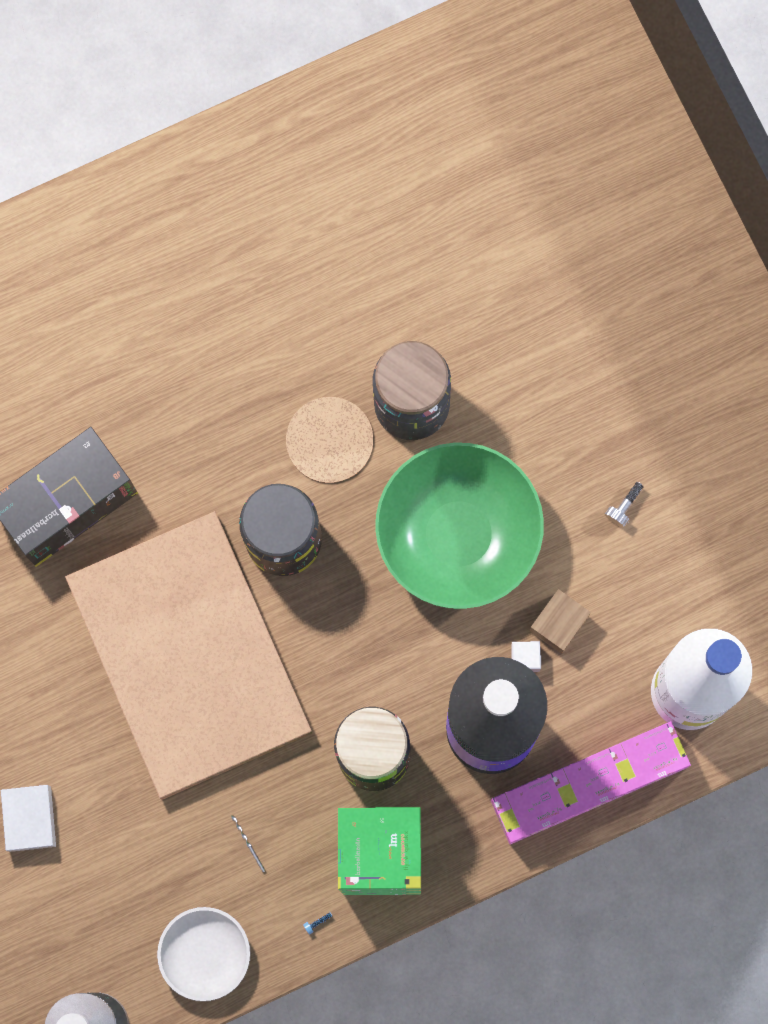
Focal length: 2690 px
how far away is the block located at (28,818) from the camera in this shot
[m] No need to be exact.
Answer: 2.6
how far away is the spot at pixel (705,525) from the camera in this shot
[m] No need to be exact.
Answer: 2.7
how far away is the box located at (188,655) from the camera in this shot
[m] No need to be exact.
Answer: 2.6
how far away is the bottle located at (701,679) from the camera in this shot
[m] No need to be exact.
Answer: 2.4
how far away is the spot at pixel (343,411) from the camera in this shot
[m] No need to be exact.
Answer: 2.7
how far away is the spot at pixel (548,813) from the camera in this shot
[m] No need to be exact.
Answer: 2.6
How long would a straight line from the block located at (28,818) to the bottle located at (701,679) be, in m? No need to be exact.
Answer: 0.7
